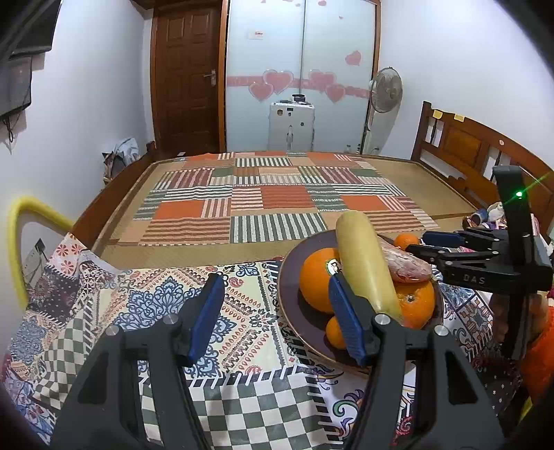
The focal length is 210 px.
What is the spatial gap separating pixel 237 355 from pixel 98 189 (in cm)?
175.2

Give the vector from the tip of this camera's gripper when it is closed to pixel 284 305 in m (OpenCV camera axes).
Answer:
(0.007, 0.041, 0.056)

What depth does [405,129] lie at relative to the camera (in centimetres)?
148.4

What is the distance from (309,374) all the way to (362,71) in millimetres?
2377

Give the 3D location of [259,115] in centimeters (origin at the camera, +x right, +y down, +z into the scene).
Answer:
(-17.2, -100.9, 180.5)

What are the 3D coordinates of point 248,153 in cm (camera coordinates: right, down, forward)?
(-16.7, -40.6, 118.2)

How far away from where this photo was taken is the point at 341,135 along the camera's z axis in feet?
6.608

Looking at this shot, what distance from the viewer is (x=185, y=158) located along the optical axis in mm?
1103

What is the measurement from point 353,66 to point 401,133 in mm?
829

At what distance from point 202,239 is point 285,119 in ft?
4.295

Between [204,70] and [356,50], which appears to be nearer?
[356,50]

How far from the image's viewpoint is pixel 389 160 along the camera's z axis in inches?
52.31

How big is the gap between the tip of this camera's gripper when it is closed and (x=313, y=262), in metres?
0.062

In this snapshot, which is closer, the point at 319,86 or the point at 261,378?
the point at 261,378

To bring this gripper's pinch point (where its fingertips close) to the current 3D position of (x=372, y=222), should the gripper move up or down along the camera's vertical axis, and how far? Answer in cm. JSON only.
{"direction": "up", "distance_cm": 3.7}

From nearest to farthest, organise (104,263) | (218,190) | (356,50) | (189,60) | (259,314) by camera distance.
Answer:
(259,314) < (104,263) < (218,190) < (356,50) < (189,60)

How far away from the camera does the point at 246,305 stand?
0.213 m

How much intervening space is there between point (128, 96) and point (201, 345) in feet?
8.151

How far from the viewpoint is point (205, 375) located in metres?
0.145

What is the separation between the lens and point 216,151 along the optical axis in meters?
2.435

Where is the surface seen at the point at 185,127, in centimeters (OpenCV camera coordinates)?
(-110.9, -115.1, 221.9)

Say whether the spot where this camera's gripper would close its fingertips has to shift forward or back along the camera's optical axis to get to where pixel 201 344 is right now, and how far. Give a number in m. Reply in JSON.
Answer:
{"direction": "back", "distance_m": 0.058}

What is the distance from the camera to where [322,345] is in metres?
0.155

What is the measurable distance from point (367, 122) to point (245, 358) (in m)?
2.078

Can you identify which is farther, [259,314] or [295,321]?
[259,314]

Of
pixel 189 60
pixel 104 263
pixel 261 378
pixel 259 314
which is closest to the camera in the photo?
pixel 261 378

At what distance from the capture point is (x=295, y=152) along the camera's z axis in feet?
4.069
